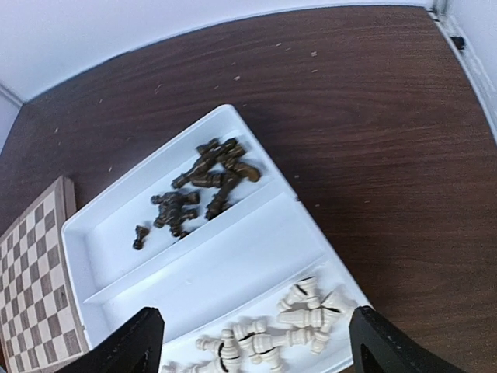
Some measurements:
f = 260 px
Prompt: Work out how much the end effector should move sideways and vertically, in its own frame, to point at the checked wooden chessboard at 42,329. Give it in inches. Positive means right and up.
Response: (-11.7, -7.8)

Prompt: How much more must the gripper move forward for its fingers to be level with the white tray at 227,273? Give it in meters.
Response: 0.126

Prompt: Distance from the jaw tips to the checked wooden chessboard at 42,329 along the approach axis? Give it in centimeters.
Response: 8.2

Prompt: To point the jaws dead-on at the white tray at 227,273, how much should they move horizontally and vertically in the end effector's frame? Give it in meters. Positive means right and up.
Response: (-0.026, -0.089)

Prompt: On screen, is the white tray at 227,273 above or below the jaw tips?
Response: above

